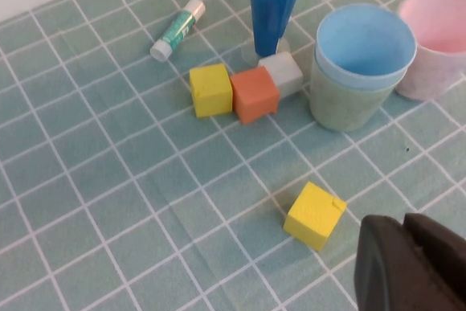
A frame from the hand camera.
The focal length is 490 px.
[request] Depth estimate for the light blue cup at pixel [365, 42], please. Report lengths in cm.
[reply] 42.9 centimetres
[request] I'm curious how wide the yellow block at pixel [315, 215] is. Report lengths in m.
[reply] 0.035 metres
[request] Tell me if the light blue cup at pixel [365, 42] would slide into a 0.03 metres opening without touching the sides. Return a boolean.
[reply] false
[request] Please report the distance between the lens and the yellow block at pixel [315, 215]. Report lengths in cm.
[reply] 38.2 centimetres
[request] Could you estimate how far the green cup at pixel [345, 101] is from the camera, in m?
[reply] 0.406 metres
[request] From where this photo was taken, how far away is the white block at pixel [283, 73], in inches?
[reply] 18.2 inches
